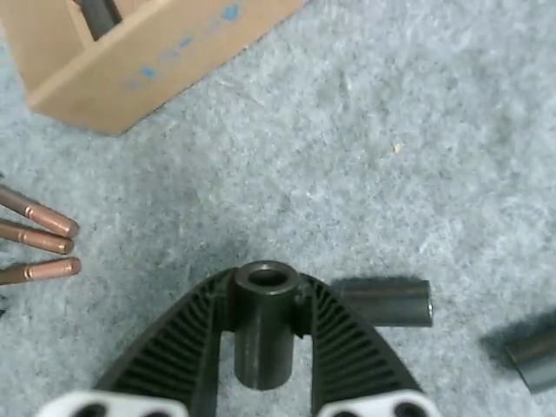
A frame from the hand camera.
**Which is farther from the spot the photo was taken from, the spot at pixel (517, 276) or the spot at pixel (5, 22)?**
spot at pixel (5, 22)

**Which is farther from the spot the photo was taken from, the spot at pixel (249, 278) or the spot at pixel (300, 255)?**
spot at pixel (300, 255)

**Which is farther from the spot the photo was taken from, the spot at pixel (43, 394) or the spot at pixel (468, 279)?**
spot at pixel (43, 394)

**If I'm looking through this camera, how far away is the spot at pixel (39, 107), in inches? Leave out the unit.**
6.5

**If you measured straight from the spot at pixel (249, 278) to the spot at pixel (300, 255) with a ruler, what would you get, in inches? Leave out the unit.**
2.3

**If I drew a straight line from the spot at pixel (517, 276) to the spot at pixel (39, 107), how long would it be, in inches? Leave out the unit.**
8.0

